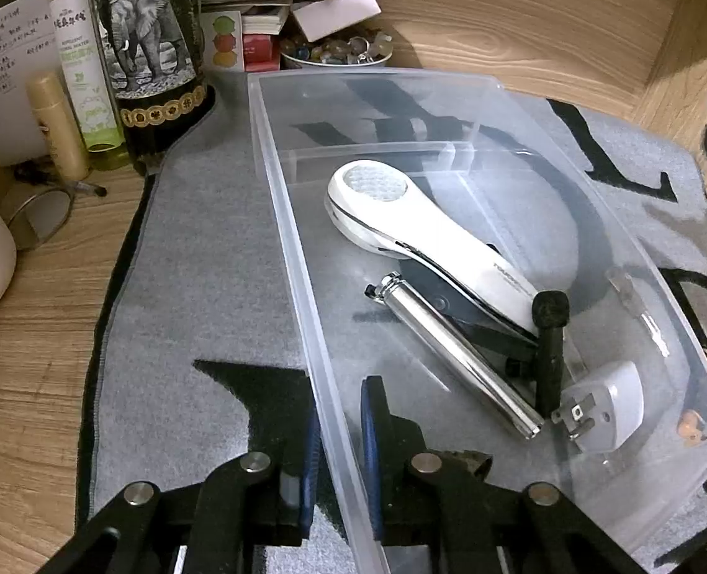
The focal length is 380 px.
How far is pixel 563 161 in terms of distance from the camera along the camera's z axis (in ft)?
0.588

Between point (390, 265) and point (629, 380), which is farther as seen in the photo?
point (390, 265)

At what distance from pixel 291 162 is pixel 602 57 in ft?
1.537

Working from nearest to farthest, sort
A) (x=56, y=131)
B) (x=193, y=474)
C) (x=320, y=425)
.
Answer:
(x=320, y=425) < (x=193, y=474) < (x=56, y=131)

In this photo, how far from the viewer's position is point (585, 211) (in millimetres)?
172

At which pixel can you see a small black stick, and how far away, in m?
(551, 339), 0.162 m

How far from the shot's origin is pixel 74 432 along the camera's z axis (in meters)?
0.145

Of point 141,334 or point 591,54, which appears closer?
point 141,334

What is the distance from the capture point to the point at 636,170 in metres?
0.330

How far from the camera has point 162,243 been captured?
8.16 inches

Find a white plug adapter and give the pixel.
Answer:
(610,408)

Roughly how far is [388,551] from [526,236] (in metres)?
0.199

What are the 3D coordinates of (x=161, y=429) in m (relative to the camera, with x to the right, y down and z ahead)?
(-0.086, 0.064, 0.148)

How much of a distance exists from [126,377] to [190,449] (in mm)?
51

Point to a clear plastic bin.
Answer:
(281,203)

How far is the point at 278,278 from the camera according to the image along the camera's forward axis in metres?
0.200

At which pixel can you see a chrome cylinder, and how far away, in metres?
(461, 364), 0.170 metres

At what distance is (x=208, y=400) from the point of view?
0.158 meters

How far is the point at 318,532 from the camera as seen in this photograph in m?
0.131

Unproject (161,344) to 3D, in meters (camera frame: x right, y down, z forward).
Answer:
(-0.095, 0.028, 0.171)

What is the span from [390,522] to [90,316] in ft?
0.664

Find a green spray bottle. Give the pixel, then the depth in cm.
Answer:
(85, 60), 18.4 cm

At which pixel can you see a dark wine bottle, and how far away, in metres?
(151,48), 0.172 metres
